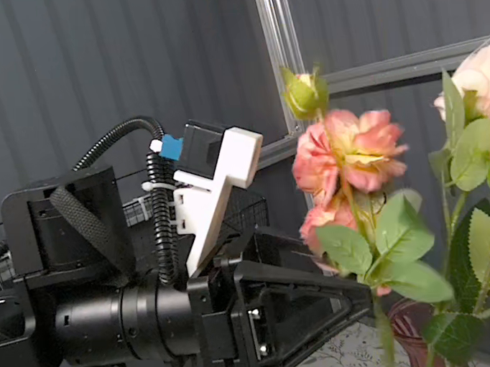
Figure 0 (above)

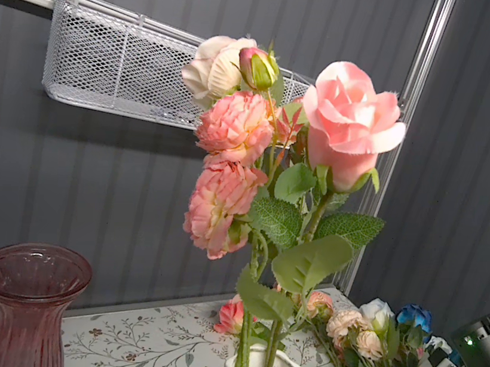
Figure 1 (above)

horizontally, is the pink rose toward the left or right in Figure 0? Right
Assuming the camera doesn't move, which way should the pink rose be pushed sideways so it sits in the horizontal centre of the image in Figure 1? Left
